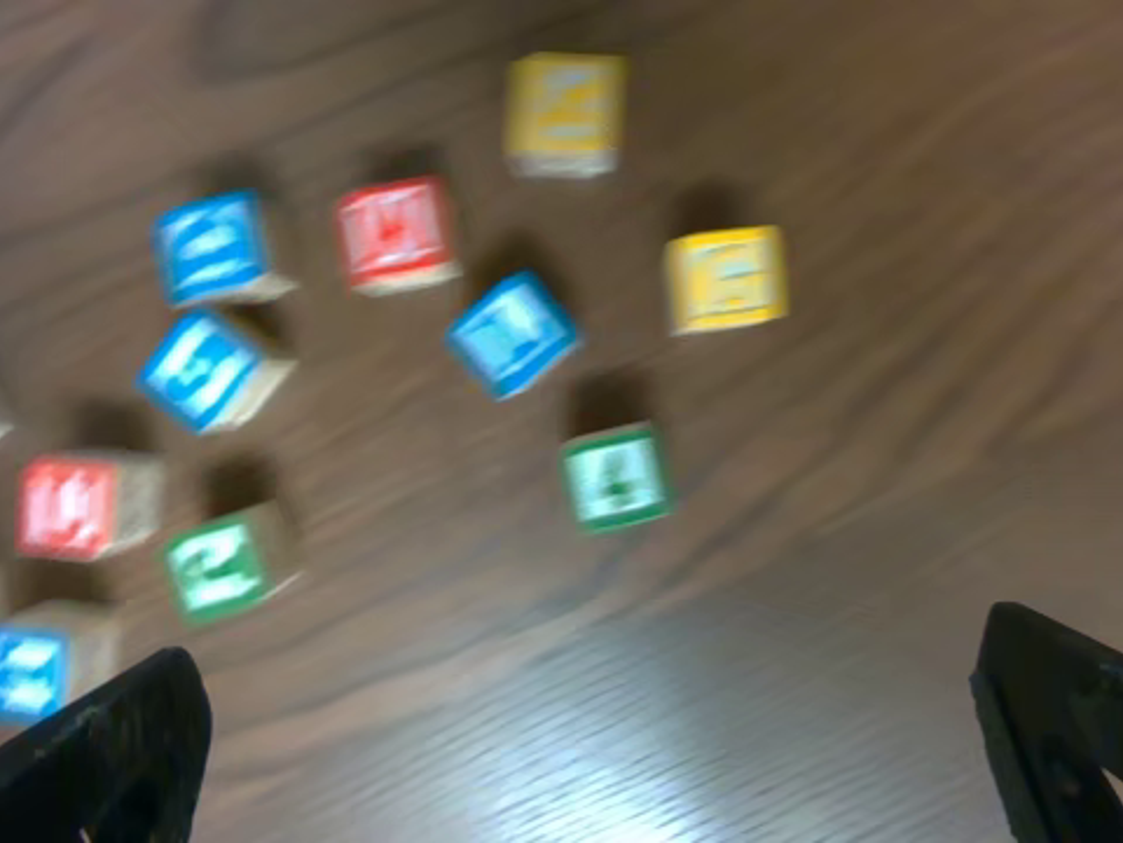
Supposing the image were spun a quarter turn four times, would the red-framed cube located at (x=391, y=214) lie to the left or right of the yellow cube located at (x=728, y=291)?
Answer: Left
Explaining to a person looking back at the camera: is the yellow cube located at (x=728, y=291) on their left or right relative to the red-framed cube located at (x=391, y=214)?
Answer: Left
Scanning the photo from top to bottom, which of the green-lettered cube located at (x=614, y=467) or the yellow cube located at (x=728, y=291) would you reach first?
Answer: The yellow cube
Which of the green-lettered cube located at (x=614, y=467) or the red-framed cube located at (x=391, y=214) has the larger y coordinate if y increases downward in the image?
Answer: The green-lettered cube
